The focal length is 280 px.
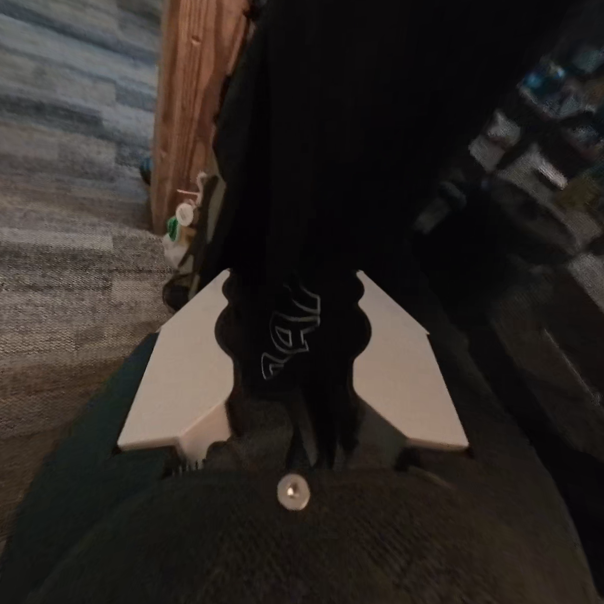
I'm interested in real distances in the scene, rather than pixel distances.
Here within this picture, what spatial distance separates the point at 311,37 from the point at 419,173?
67 mm

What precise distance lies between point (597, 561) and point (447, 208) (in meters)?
0.266

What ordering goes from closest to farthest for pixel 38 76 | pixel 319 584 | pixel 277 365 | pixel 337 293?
pixel 319 584 < pixel 337 293 < pixel 277 365 < pixel 38 76

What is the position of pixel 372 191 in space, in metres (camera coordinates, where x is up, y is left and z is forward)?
(0.052, -0.032, 0.131)

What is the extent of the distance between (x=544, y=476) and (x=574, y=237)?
10.44 inches

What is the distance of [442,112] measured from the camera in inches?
4.33

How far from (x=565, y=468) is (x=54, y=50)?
209.9 centimetres

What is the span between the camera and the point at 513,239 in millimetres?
238

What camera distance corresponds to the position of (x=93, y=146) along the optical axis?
1059 mm

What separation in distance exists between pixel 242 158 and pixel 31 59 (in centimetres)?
180.1

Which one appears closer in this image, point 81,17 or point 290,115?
point 290,115

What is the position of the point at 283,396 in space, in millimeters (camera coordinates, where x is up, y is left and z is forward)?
(-99, 21, 299)

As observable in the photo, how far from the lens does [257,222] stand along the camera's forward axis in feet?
0.479

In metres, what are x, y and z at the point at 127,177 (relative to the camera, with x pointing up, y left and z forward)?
(0.486, 0.680, 1.060)

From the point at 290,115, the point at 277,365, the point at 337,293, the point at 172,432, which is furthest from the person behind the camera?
the point at 277,365

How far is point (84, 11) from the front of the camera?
149.6 cm

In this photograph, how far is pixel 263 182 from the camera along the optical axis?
0.136m

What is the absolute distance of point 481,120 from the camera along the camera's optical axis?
0.364ft

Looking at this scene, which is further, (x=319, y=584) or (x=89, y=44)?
(x=89, y=44)

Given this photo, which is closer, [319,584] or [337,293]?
[319,584]

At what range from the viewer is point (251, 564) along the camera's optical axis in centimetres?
4.2

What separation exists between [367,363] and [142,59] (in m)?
2.195

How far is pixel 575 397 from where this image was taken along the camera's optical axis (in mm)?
207
